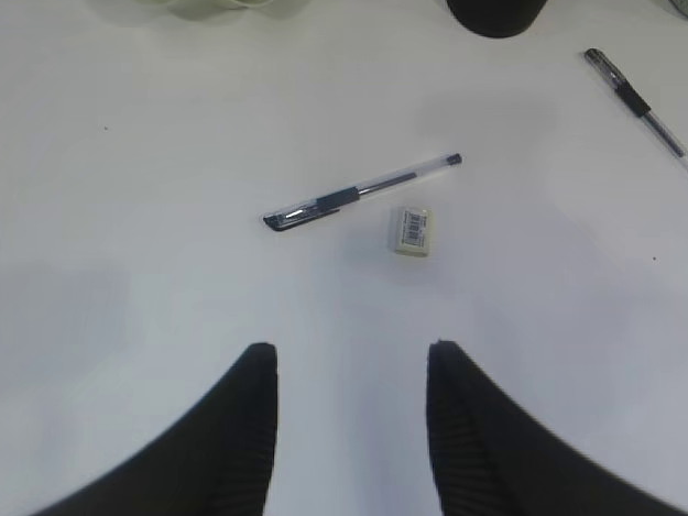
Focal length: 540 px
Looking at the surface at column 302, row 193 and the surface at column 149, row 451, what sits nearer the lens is the surface at column 149, row 451.
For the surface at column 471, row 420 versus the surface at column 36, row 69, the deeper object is the surface at column 36, row 69.
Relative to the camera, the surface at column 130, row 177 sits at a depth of 36.9 centimeters.
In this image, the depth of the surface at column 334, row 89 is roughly 40.5 centimeters.
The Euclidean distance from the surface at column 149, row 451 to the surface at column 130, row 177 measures 32.4 centimeters.
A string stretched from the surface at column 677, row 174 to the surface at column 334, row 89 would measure 27.2 centimeters.
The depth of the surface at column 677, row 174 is 41.9 centimeters.
